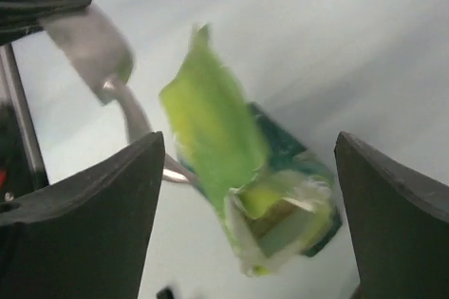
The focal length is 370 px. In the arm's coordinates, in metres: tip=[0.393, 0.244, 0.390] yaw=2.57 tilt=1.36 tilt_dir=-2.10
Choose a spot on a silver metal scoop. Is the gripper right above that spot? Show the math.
Silver metal scoop: at (91, 43)
Where the gripper would land: (300, 213)
Gap right in the picture ≈ -0.120 m
Gap up in the picture ≈ 0.094 m
Picture right, in the arm's axes = (cos(yaw), sin(yaw)) = (cos(2.57), sin(2.57)) = (-0.841, 0.541)
Picture up, in the arm's axes = (-sin(yaw), cos(yaw)) = (-0.541, -0.841)
Move = gap right × picture right + gap up × picture up = -0.120 × (-0.841, 0.541) + 0.094 × (-0.541, -0.841) = (0.050, -0.144) m
Target = tip + move = (0.393, 0.244) + (0.050, -0.144) = (0.443, 0.100) m
Length of the move = √(0.050² + (-0.144)²) = 0.152 m
Lined up (within 0.02 m)? 0.152 ≥ 0.02, so no
